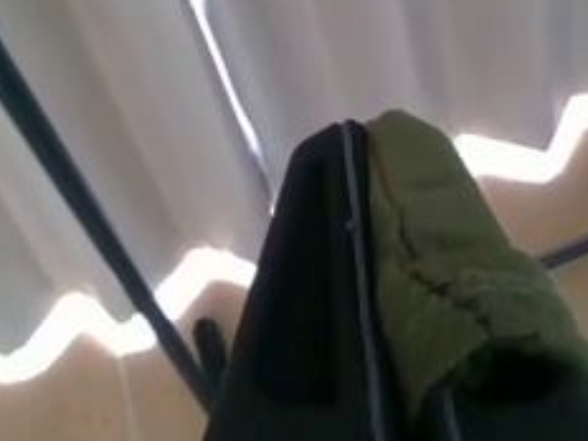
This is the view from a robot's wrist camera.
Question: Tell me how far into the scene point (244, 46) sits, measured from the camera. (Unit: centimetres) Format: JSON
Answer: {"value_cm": 90.8}

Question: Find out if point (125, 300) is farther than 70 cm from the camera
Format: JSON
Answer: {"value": true}

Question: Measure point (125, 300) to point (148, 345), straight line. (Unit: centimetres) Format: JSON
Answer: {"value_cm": 7.1}

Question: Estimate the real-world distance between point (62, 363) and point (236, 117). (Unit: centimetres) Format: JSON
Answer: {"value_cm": 44.5}

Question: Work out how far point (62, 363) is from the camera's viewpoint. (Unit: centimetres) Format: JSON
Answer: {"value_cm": 115.3}

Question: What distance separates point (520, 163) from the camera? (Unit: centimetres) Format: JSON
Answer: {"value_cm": 116.9}

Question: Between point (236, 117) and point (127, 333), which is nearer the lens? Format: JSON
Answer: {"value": "point (236, 117)"}

